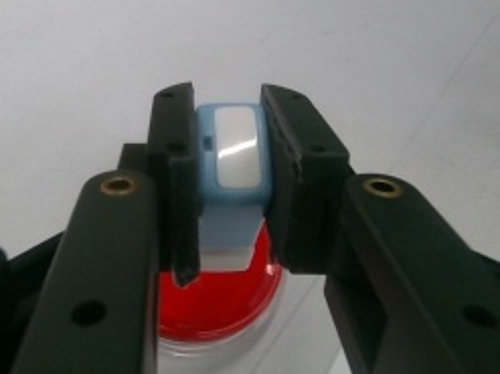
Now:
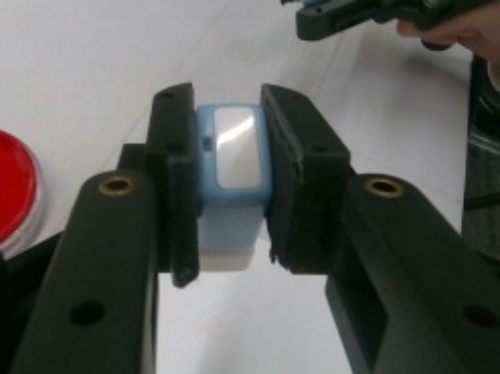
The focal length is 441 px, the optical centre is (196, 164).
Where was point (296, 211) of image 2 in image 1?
on the gripper
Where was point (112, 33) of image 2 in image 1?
[337, 81]
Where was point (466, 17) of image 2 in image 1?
out of view
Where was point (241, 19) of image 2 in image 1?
[478, 86]
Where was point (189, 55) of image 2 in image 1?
[423, 122]
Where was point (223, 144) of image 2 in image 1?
moved
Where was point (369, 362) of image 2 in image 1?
on the gripper
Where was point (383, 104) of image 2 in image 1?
out of view
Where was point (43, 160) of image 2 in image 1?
hidden
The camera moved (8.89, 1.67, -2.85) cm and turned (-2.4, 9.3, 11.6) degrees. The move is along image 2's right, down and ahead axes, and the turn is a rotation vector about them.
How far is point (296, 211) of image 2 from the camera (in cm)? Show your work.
Match in image 1: it moves with the camera, so can't triangulate
Estimated depth ≈ 8.3 cm
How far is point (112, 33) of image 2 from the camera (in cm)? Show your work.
Match in image 1: (337, 81)
Lens distortion: small
Without the rotation = (337, 81) rotated by (2.4, -9.3, -11.6) degrees = (242, 46)
Parallax in x = 242 - 112 = 130 px
Pixels from centre = 242 - 196 = 46 px
Depth = (focal length · move right - pixels from centre · move ahead) / parallax = (441 · 8.89 - 46 · (-2.85)) / 130 = (3920.49 - (-131.1)) / 130 = 4051.59 / 130 = 31.2 cm
